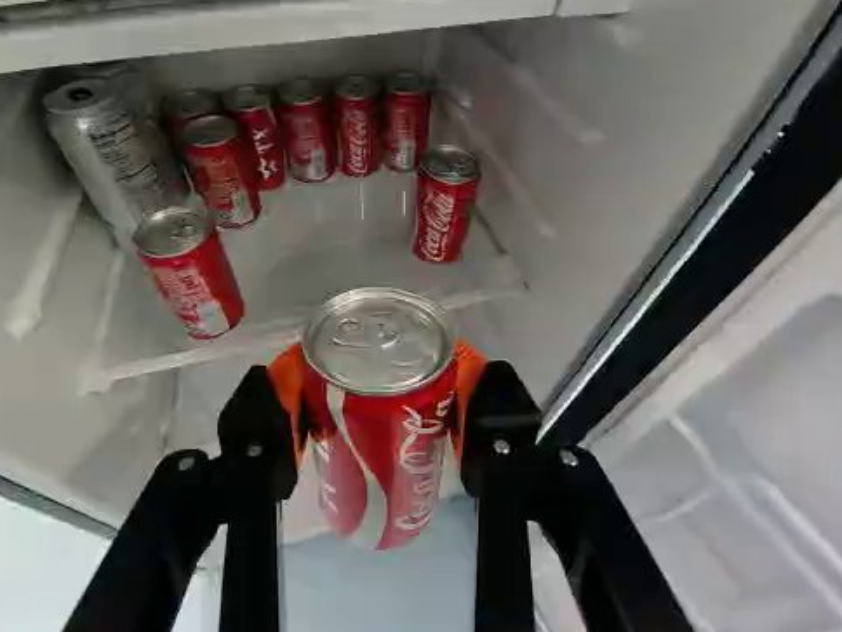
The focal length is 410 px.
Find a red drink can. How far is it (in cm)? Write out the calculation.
Position in the image: (357, 114)
Edge pixels: (356, 75), (356, 176)
Size in the image = 176 - 75 = 101 px
Actual size ~ 11.2 cm
Depth = focal length * actual size / size in the image = 410 * 11.2 / 101 = 45.5 cm
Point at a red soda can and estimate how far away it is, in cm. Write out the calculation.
Position in the image: (218, 155)
Edge pixels: (206, 117), (239, 225)
Size in the image = sqrt((239 - 206)**2 + (225 - 117)**2) = 113 px
Actual size ~ 11.0 cm
Depth = focal length * actual size / size in the image = 410 * 11.0 / 113 = 39.9 cm
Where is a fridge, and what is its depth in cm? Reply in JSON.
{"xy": [663, 35], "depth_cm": 21.4}
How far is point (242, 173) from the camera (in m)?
0.42
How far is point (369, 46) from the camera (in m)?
0.47
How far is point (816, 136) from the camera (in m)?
0.17
